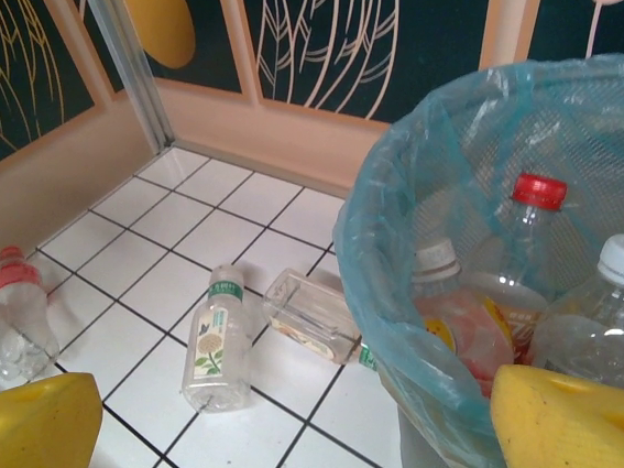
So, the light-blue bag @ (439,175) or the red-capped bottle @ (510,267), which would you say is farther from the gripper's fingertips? The red-capped bottle
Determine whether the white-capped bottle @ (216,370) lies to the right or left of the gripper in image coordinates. Left
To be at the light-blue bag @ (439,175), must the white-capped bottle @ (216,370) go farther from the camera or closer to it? Closer
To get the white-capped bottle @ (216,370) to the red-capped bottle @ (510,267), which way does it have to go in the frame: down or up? Up
